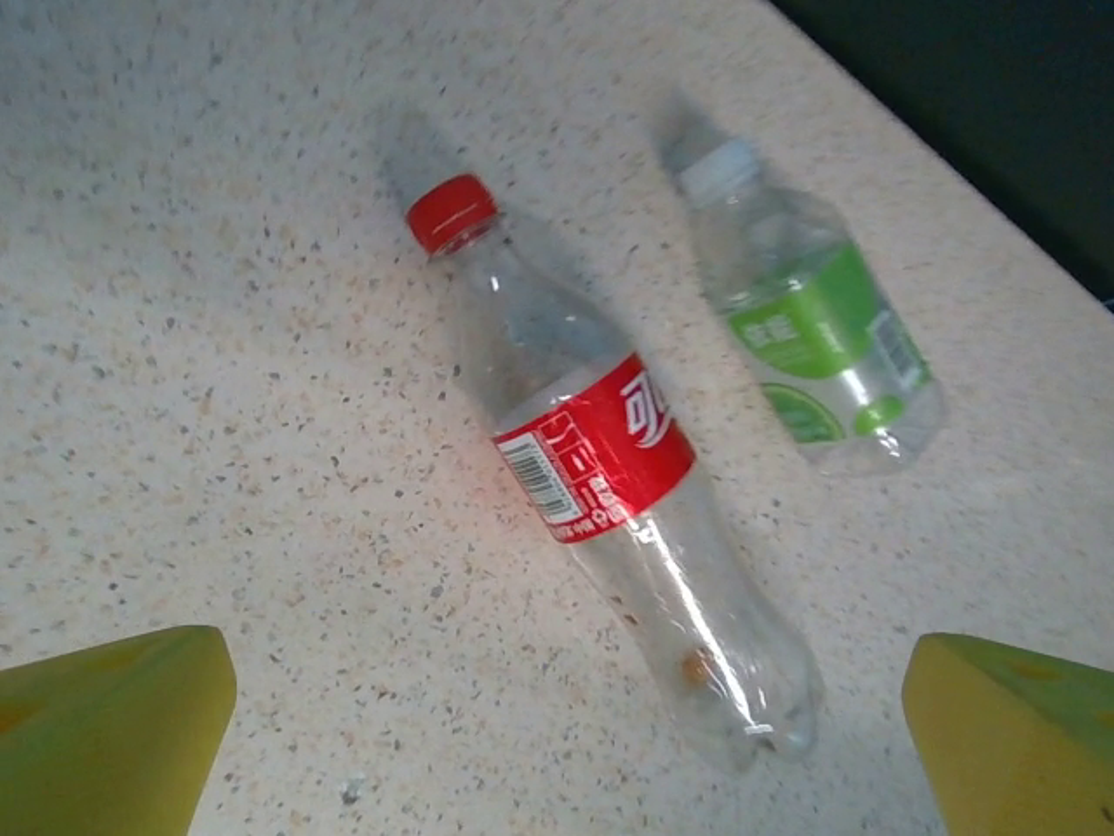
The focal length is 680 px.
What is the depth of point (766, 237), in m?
0.281
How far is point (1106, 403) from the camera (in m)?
0.472
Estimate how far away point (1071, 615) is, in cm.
42.5
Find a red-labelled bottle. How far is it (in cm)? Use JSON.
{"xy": [582, 425], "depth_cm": 21.7}
